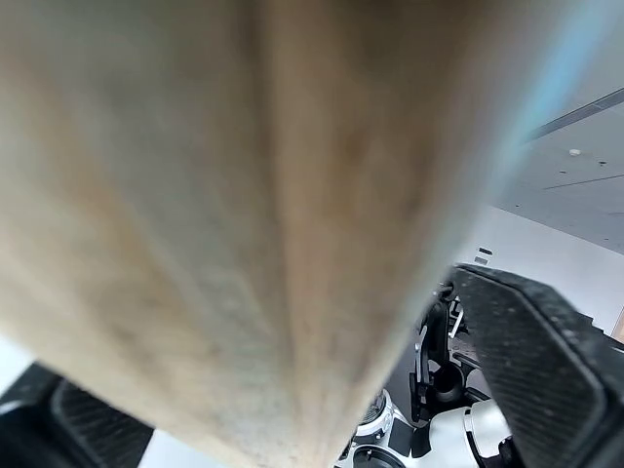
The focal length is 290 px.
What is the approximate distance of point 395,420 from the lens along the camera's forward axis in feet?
1.124

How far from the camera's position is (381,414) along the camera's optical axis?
33.4 cm

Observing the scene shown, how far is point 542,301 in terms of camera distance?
61 millimetres

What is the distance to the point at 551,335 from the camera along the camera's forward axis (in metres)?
0.056

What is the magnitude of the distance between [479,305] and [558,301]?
0.77 inches

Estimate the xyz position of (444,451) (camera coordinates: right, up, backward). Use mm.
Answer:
(127, -208, -311)

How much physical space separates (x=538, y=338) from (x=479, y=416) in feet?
1.042

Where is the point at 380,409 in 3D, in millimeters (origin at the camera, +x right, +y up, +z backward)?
(66, -177, -337)

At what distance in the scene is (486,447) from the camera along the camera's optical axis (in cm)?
29.7

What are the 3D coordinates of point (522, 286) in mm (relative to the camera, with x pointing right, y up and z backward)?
(44, -7, -66)

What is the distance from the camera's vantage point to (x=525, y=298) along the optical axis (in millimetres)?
64

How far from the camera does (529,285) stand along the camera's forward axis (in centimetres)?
6.6

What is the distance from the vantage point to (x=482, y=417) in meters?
0.307

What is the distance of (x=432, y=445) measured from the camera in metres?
0.319
